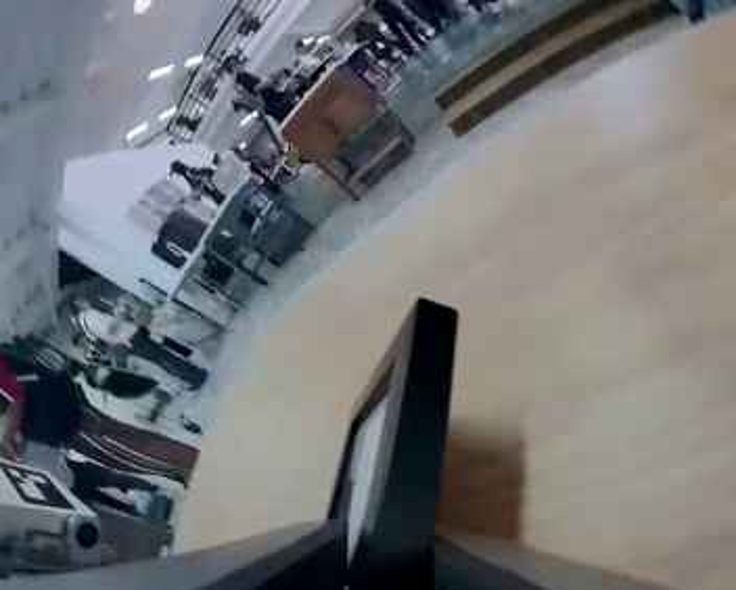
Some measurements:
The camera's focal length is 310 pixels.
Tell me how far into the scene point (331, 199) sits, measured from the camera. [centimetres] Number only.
291.8

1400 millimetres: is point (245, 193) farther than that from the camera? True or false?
True

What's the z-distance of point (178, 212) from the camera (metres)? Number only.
3.600

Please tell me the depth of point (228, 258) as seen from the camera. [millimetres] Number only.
3297

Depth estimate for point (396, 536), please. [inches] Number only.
2.6

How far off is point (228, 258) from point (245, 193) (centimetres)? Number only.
87.6

